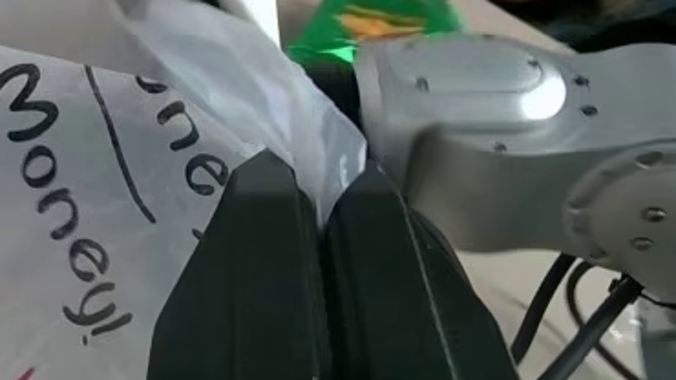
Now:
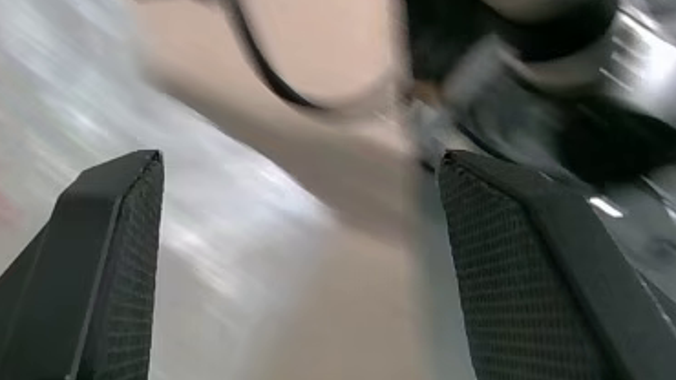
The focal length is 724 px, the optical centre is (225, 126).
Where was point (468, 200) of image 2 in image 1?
on the gripper
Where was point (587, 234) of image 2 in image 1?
on the gripper
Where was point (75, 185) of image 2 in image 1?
on the gripper
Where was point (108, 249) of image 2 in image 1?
on the gripper
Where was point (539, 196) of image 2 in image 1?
on the gripper
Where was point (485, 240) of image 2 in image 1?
on the gripper
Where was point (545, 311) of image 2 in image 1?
on the gripper
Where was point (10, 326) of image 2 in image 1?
on the gripper
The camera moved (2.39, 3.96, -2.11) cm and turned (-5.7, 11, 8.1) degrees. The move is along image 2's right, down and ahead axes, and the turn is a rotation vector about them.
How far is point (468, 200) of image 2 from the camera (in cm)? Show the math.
In image 1: it moves with the camera, so can't triangulate
Estimated depth: about 9.2 cm
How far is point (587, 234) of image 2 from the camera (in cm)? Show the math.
In image 1: it moves with the camera, so can't triangulate
Estimated depth: about 7.1 cm
